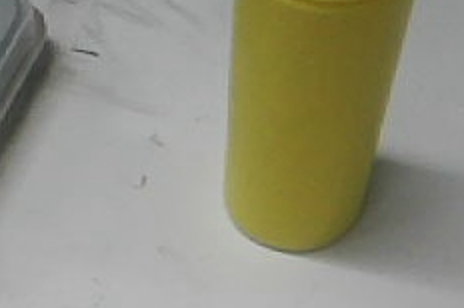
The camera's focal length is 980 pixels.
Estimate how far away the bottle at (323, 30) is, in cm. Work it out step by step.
Real size: about 6.2 cm
Endpoints: (235, 1), (400, 56)
Size in the image = sqrt((400 - 235)^2 + (56 - 1)^2) = 174 px
Depth = focal length * real size / size in the image = 980 * 6.2 / 174 = 34.9 cm
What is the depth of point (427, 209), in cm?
45.6
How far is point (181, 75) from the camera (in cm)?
49.3
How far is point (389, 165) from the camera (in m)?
0.469
